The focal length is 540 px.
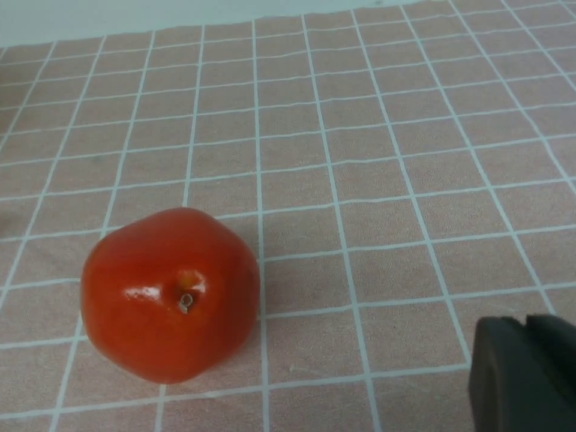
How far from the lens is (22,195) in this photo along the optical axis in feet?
1.214

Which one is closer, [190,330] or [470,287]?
[190,330]

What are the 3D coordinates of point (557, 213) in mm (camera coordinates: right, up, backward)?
(156, 2, -313)

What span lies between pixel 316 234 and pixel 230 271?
0.106m

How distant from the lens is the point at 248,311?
0.235 m

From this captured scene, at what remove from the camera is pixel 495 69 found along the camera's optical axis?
0.426 meters

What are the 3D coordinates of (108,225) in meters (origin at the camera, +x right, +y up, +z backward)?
(-0.111, -0.006, -0.340)

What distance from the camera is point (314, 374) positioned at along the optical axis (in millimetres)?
254

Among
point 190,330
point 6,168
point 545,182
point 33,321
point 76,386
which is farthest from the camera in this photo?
point 6,168

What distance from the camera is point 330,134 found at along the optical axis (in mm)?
388

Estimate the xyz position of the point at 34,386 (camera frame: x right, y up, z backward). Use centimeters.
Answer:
(-12.1, -8.2, -26.4)

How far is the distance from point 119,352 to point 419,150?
0.235 meters

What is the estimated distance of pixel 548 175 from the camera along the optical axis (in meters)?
0.336

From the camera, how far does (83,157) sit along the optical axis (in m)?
0.395

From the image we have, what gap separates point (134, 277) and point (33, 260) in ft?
0.473

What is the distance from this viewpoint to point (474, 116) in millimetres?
386

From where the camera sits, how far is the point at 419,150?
0.366 meters

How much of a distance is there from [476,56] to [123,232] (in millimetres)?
333

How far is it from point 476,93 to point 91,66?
32.9 cm

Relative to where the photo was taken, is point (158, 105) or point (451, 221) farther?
point (158, 105)

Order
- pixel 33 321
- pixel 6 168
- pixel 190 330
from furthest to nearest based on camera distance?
1. pixel 6 168
2. pixel 33 321
3. pixel 190 330

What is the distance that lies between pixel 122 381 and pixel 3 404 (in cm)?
5.5
